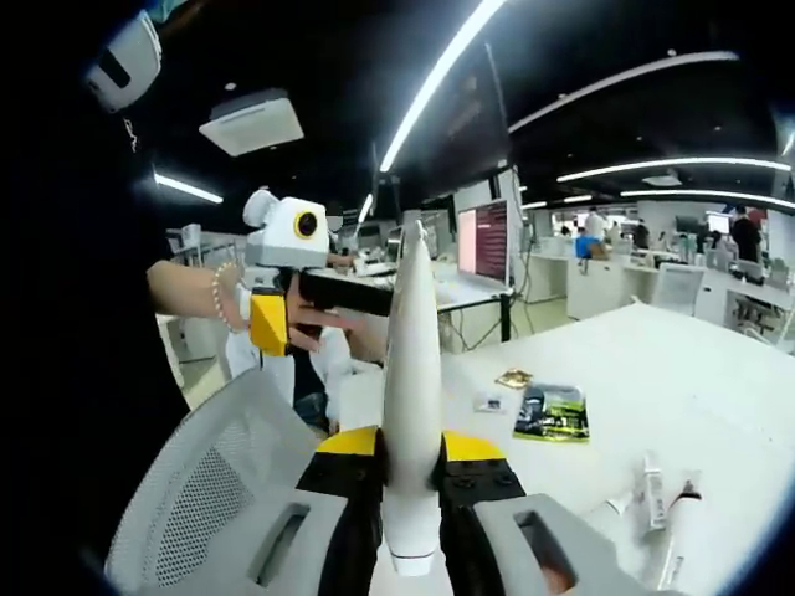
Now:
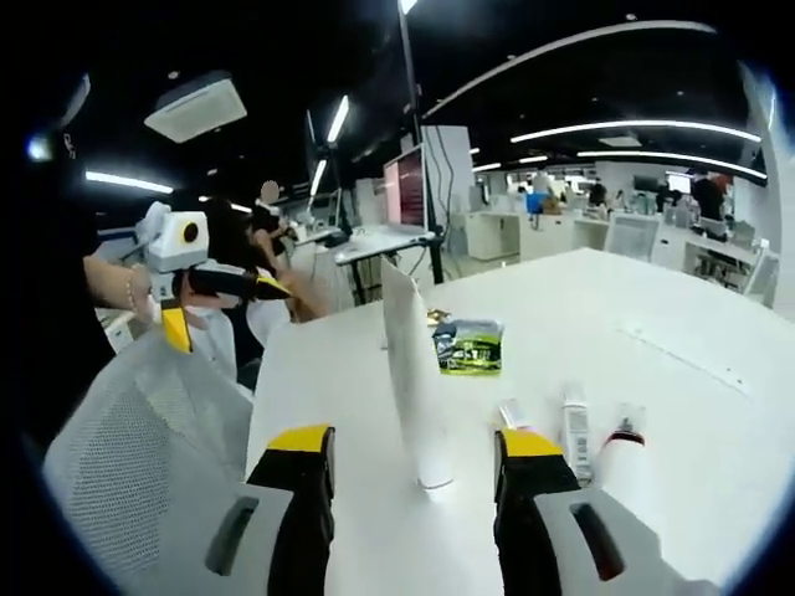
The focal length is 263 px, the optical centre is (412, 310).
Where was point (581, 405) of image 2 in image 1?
[658, 471]
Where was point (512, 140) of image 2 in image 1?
[559, 180]
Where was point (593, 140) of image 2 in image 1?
[636, 180]
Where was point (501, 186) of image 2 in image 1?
[546, 226]
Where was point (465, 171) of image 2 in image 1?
[514, 211]
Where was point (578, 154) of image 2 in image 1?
[621, 194]
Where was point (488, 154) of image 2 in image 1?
[535, 193]
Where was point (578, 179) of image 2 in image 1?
[621, 219]
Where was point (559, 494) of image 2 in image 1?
on the gripper
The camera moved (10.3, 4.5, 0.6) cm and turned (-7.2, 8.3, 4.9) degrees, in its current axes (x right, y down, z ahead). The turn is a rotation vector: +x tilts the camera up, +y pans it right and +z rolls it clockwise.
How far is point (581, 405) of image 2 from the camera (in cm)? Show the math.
Match in image 1: (658, 471)
Lens distortion: too large to triangulate
Depth by eye ≈ 20.4 cm
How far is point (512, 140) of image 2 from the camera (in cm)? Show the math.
Match in image 1: (559, 180)
Lens distortion: too large to triangulate
Depth by eye ≈ 463.1 cm
